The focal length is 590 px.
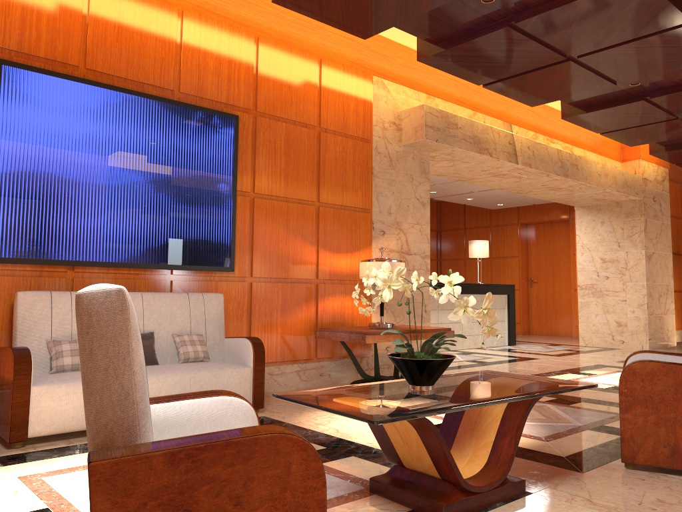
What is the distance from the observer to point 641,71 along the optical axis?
614 centimetres

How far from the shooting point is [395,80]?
7.10 meters

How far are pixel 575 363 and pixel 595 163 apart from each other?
3.39 m

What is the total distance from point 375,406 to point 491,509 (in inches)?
30.7

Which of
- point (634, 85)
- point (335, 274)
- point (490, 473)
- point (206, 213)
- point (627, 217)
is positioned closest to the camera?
point (490, 473)

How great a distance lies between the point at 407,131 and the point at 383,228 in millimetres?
1227

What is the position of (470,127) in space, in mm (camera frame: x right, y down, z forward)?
(1643, -1335, 7483)

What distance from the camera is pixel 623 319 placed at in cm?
1101

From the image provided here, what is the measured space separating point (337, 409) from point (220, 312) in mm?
2830

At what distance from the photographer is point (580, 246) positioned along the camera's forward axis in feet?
38.5

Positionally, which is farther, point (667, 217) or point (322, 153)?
point (667, 217)

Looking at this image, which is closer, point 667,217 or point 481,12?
point 481,12

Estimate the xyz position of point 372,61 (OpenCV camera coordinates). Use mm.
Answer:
(368, -1984, 6866)

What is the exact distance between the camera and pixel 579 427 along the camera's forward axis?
4.27 meters

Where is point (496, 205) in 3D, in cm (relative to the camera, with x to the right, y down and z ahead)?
(346, -61, 1312)

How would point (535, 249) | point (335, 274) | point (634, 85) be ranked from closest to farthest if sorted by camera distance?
point (335, 274) < point (634, 85) < point (535, 249)

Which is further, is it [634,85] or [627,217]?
[627,217]

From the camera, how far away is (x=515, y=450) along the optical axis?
2.81 meters

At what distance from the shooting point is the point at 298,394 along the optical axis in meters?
2.67

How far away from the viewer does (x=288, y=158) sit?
591 centimetres

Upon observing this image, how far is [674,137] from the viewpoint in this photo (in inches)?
341

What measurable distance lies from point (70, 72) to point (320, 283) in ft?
9.85

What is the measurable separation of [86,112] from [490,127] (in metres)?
5.10
